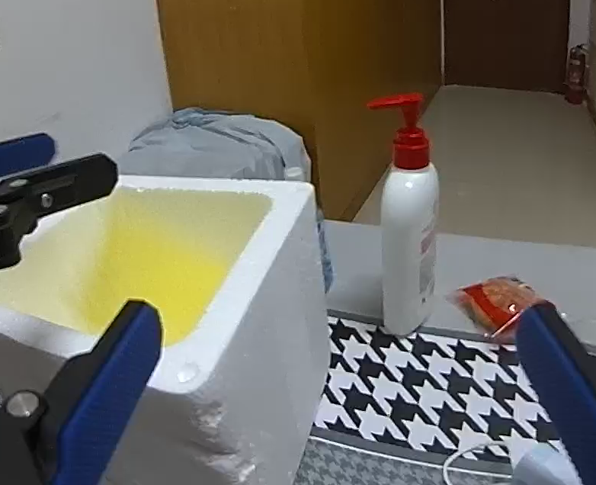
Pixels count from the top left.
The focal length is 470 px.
Tell me how far into the scene the foam box at pixel <216, 343> sits, measured from the camera. Give it in cm. Number only.
Answer: 18
Less than 20 centimetres from the camera: is that where the checked mat at pixel <437, 389> is? (Y/N)
Answer: N
Who's farther from the camera here, the spot at pixel <411, 18> or the spot at pixel <283, 32>?
Answer: spot at pixel <411, 18>
Looking at this photo, what's the depth of the spot at pixel <142, 355>? Give it in cm. Number only.
Answer: 11
camera to the spot at pixel <292, 111> distance pls
Give it in cm. Number only.
Answer: 149
In this image, which is closer: the spot at pixel <473, 181> or the spot at pixel <180, 258>?
Answer: spot at pixel <180, 258>
Depth reading at the spot at pixel <270, 155>? Give it in cm. Number only.
Answer: 139
